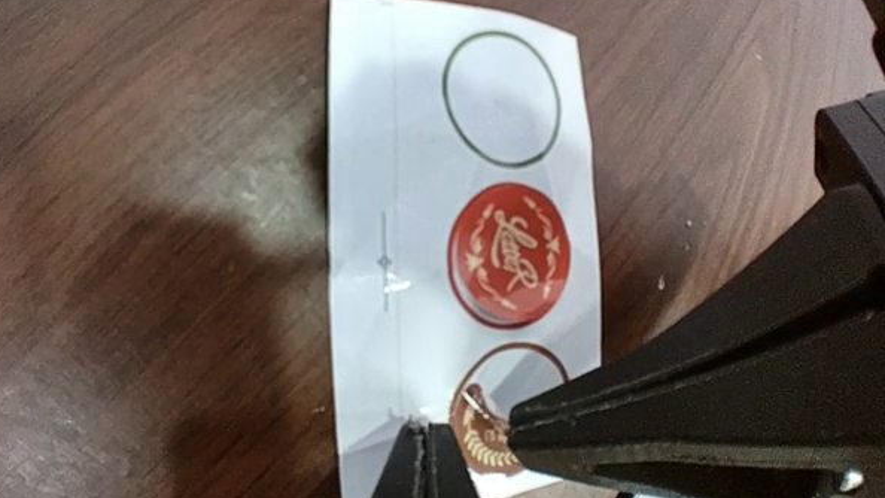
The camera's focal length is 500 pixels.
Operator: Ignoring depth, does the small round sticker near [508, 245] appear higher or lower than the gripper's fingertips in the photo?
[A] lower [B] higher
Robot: [B]
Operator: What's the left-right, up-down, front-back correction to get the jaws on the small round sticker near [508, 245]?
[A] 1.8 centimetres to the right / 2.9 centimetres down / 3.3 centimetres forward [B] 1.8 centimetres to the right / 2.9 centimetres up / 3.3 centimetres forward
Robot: [B]
